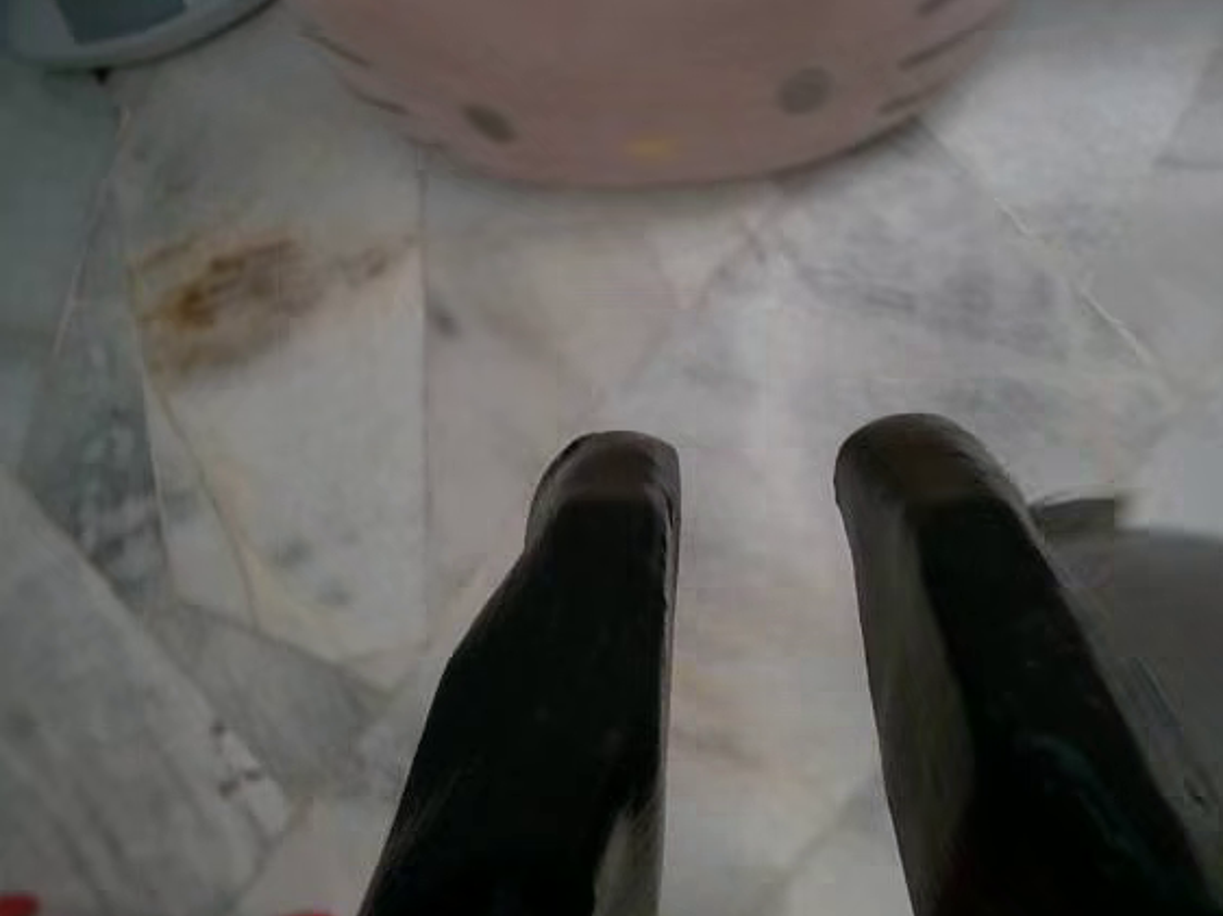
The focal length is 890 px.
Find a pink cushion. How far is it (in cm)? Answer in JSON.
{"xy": [597, 38], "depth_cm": 43.9}
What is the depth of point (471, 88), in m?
0.488
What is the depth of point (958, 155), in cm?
61.2
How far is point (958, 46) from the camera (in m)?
0.519
